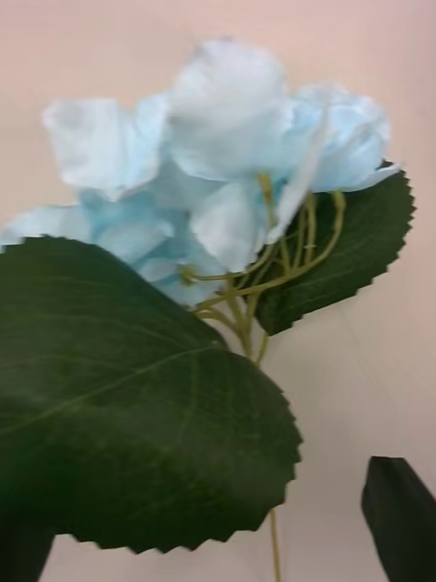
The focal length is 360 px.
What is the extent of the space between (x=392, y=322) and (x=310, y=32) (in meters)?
0.167

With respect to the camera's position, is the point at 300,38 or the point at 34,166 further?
the point at 300,38

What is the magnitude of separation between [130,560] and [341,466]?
124mm

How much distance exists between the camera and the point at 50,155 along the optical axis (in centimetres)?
16.5

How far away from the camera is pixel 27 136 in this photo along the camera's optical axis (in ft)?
0.533

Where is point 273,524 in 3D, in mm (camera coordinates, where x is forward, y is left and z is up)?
(196, -32, -129)

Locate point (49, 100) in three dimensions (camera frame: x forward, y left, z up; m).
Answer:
(0.163, 0.077, 0.088)

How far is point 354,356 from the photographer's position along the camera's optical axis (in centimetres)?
20.3

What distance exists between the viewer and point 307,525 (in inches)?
7.94

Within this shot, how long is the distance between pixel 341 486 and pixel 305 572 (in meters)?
0.053

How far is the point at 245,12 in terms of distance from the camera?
7.11 inches

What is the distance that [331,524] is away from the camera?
0.205m

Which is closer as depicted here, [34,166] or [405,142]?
[34,166]

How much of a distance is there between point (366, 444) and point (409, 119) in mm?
190

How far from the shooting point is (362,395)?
0.673 feet

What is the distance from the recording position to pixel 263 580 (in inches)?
7.78
